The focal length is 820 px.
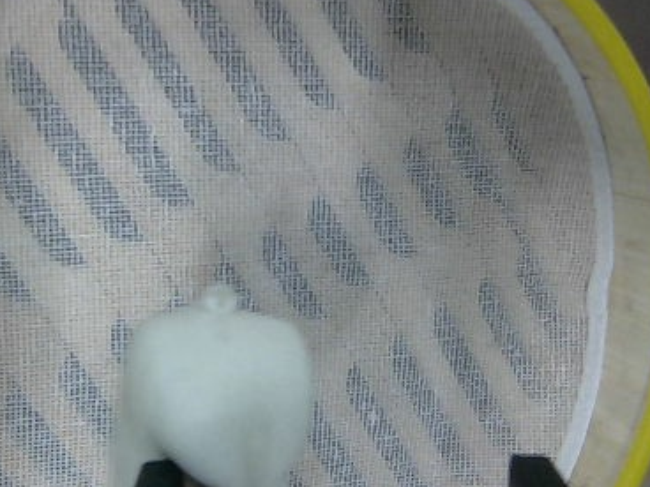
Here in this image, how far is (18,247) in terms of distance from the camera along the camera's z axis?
0.202 m

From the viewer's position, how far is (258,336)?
0.595 ft

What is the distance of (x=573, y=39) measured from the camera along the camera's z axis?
0.691 feet

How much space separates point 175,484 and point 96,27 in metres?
0.112

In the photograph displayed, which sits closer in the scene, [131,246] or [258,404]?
[258,404]

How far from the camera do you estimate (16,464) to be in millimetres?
213

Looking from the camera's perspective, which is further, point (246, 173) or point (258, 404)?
point (246, 173)

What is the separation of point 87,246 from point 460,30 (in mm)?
115

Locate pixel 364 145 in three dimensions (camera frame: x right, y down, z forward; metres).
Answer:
(0.011, -0.027, 0.225)

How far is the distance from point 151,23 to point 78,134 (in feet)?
0.109

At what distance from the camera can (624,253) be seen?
23.5 centimetres

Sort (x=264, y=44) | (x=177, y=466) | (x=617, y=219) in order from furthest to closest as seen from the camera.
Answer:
1. (x=617, y=219)
2. (x=264, y=44)
3. (x=177, y=466)

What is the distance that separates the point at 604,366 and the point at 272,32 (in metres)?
0.136

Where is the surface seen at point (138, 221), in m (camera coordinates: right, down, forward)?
(-0.048, -0.006, 0.211)

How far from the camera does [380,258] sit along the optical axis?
233 mm

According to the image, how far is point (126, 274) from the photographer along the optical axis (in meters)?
0.213

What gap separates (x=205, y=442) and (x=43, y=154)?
83 mm

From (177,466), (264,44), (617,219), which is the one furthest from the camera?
(617,219)

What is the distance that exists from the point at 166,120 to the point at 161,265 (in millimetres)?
38

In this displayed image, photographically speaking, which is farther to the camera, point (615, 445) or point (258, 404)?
point (615, 445)

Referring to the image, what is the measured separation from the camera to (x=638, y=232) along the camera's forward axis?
229mm

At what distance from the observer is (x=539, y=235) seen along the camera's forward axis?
243mm

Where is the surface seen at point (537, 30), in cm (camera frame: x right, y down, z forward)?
(5.5, -5.6, 21.5)
